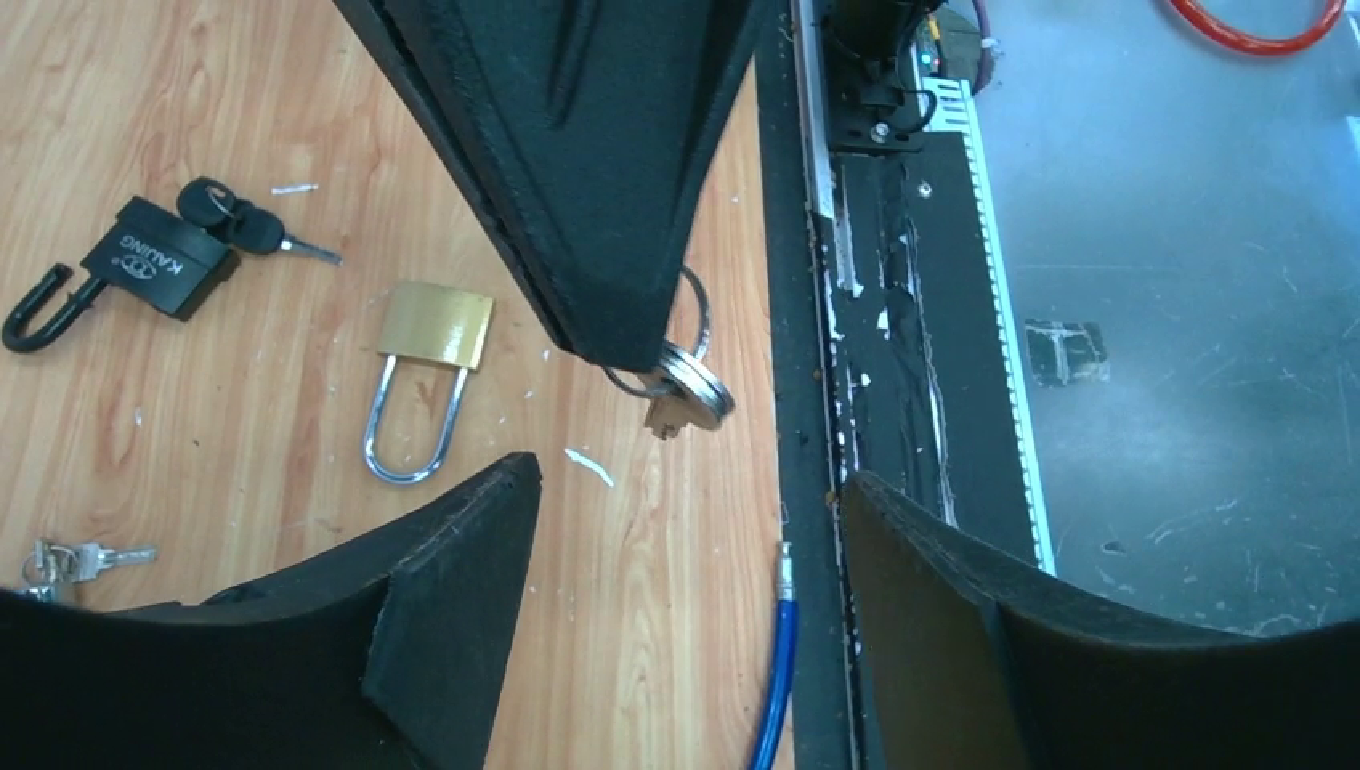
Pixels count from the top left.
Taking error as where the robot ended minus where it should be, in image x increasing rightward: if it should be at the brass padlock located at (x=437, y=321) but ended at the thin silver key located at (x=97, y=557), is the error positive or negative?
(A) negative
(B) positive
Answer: A
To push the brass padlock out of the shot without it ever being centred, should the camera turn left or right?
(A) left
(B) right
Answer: B
